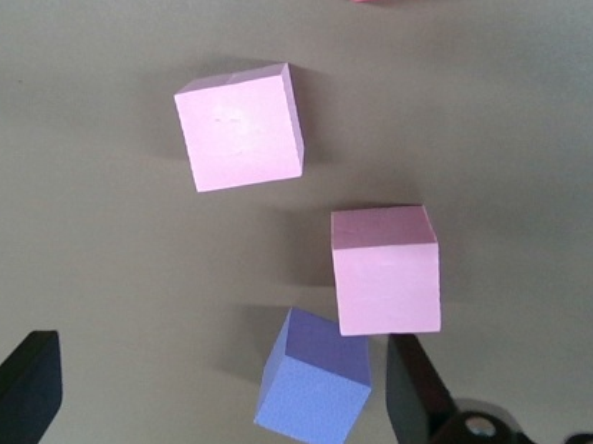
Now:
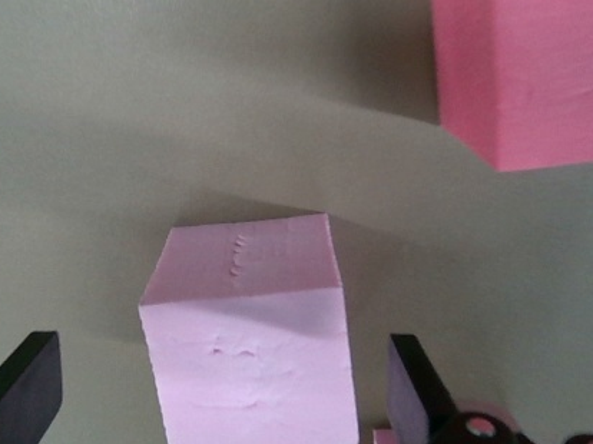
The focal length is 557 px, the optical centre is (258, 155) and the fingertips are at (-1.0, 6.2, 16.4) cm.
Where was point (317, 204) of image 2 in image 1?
[281, 55]
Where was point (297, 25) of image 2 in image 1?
out of view
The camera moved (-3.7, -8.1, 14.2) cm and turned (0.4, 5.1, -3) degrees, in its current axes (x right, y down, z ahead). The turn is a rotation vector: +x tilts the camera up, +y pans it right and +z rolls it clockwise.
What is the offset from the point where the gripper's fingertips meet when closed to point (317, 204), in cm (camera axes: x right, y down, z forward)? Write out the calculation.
In image 1: (281, 55)
Lens distortion: small
Without the rotation = (281, 55) rotated by (-0.4, -5.1, 3) degrees = (237, 59)
Parallax in y = 59 − 204 = -145 px
Pixels from centre = 59 − 155 = -96 px
Depth = (focal length × move down − pixels from centre × move ahead) ÷ parallax = (557 × (-8.1) − (-96) × 14.2) ÷ (-145) = (-4511.7 − (-1363.2)) ÷ (-145) = -3148.5 ÷ (-145) = 21.7 cm
Right of the camera = (x − centre x) × depth ÷ focal length = (317 − 258) × 21.7 ÷ 557 = 2.3 cm
Down from the camera = (y − centre y) × depth ÷ focal length = (204 − 155) × 21.7 ÷ 557 = 1.9 cm
Offset = (right, down, depth) − fingertips = (2.3, 1.9, 21.7) − (-1.0, 6.2, 16.4) = (3.3, -4.3, 5.3) cm
Between the fingers? no
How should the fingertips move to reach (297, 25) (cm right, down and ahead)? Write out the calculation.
In image 1: out of view, so can't triangulate
Depth ≈ 20.2 cm
Right of the camera = (x − centre x) × depth ÷ focal length = (297 − 258) × 20.2 ÷ 557 = 1.4 cm
Down from the camera = (y − centre y) × depth ÷ focal length = (25 − 155) × 20.2 ÷ 557 = -4.7 cm
Offset = (right, down, depth) − fingertips = (1.4, -4.7, 20.2) − (-1.0, 6.2, 16.4) = (2.4, -10.9, 3.8) cm
Between the fingers? no
